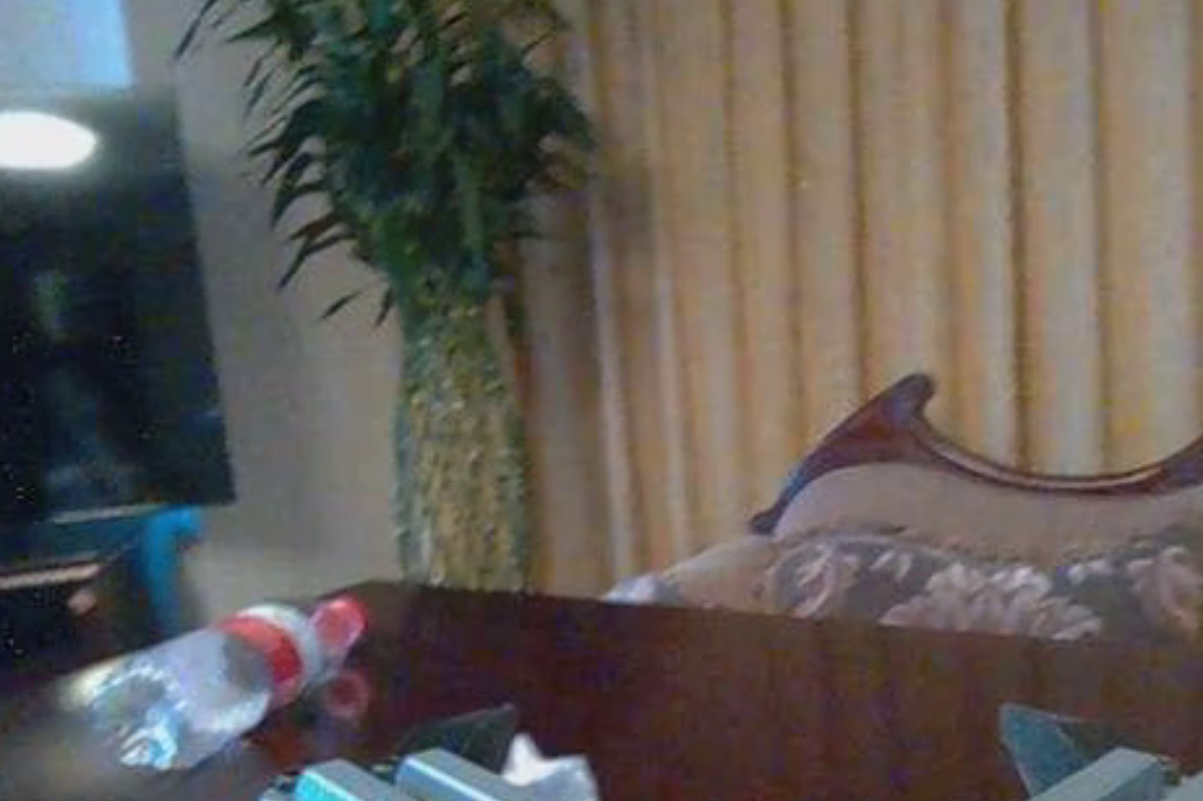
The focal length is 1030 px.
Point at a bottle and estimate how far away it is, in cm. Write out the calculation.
Pixel: (215, 679)
Opposite edges: (198, 629), (240, 736)
Apparent size = √((240 − 198)² + (736 − 629)²) = 115 px
Physical size ≈ 5.9 cm
Depth = focal length × physical size / apparent size = 1030 × 5.9 / 115 = 52.8 cm
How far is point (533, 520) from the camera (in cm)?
298.6
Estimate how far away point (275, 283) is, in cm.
272.4
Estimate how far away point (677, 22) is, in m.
2.504
